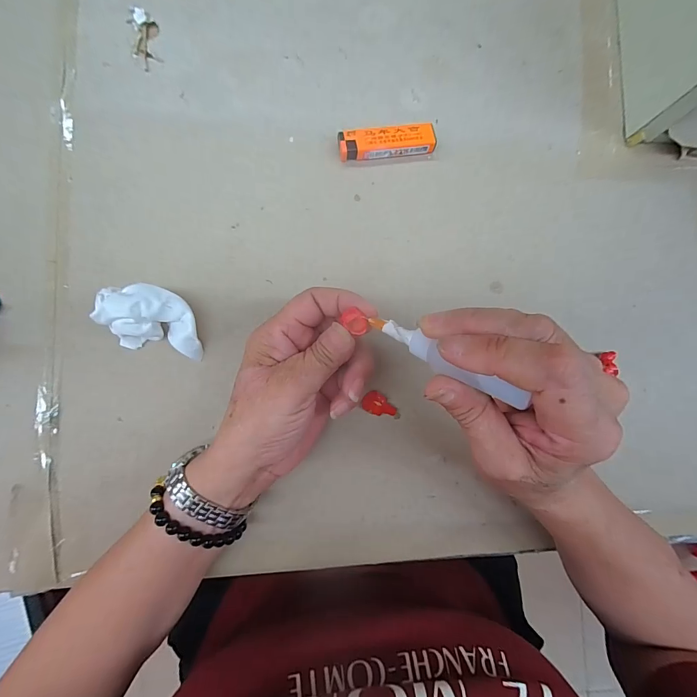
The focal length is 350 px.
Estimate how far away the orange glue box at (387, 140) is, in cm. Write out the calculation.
Edges: (338, 147), (436, 138)
True span ≈ 8.3 cm
Apparent span = √((436 - 338)² + (147 - 138)²) = 98 px
Depth = focal length · true span / apparent span = 350 · 8.3 / 98 = 29.6 cm
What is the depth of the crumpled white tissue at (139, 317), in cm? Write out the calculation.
Edges: (89, 316), (198, 334)
True span ≈ 7.8 cm
Apparent span = √((198 - 89)² + (334 - 316)²) = 110 px
Depth = focal length · true span / apparent span = 350 · 7.8 / 110 = 24.8 cm
